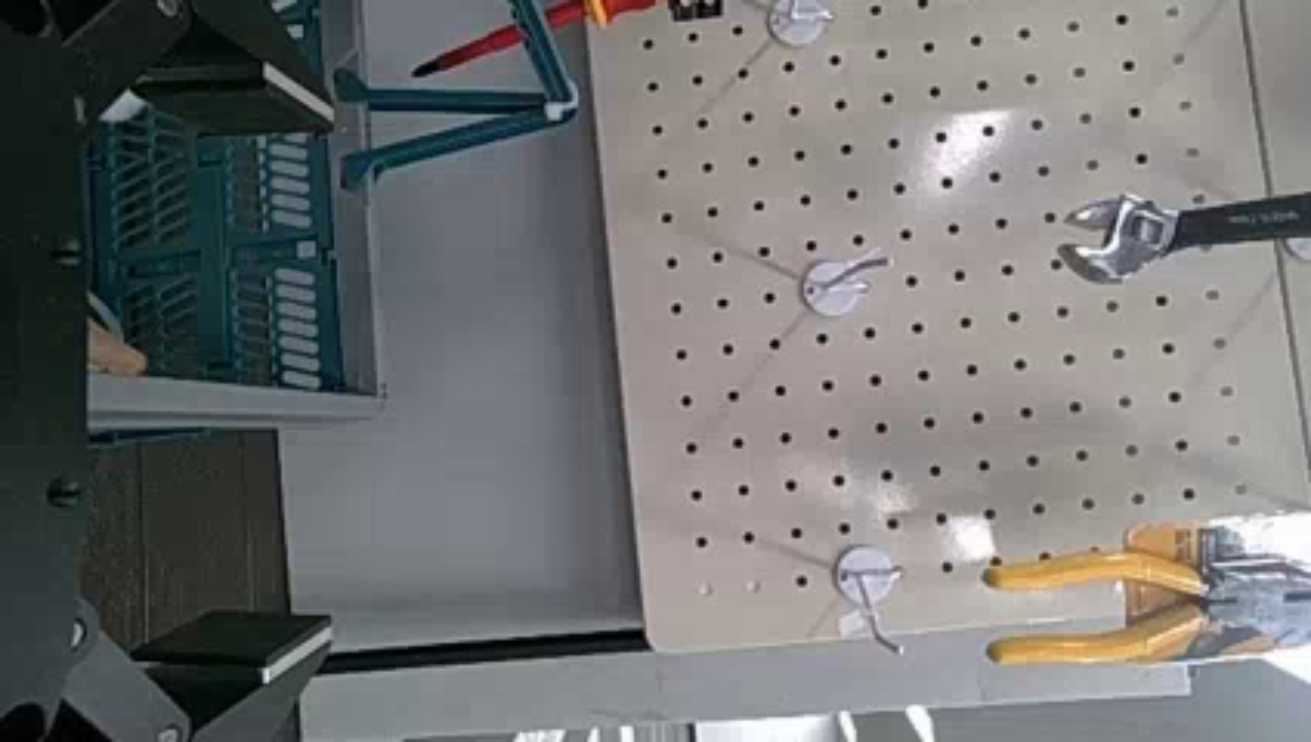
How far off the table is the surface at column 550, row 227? 0.0 centimetres
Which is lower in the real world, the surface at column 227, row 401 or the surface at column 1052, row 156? the surface at column 1052, row 156
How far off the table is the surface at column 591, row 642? 2.2 centimetres
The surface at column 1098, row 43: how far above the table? 3.1 centimetres
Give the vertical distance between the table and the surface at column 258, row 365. 14.1 centimetres
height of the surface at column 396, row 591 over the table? 0.0 centimetres
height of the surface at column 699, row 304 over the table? 3.7 centimetres
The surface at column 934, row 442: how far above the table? 3.5 centimetres
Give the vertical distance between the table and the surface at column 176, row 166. 13.6 centimetres
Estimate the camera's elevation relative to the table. 45.4 centimetres
